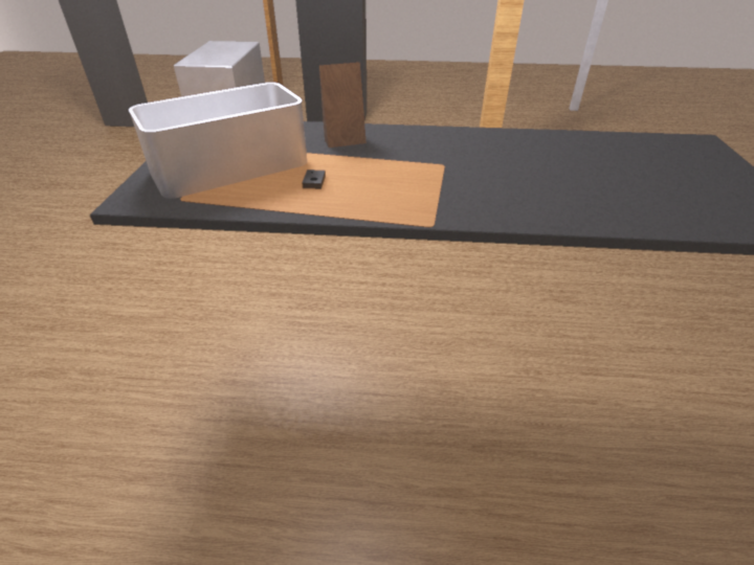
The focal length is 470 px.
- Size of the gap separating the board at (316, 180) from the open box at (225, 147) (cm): 5.3 cm
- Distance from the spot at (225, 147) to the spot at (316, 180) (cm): 21.4 cm
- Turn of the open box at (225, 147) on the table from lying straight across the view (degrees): 32°
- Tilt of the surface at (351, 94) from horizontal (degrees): 76°
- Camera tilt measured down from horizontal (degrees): 40°
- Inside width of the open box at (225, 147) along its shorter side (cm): 17.1 cm
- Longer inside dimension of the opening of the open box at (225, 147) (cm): 35.0 cm
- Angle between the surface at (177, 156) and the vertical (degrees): 0°
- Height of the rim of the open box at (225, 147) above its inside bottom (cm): 14.9 cm
